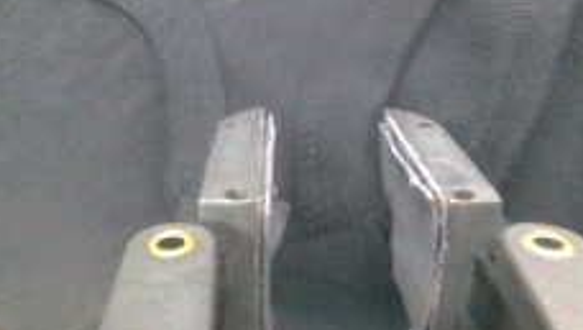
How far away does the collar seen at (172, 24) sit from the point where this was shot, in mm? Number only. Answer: 153
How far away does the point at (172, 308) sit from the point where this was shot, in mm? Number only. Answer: 60
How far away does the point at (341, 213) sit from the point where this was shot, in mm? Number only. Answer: 99
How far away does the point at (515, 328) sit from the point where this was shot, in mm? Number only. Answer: 65
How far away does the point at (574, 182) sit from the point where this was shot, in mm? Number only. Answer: 99
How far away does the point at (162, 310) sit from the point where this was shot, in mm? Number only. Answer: 60
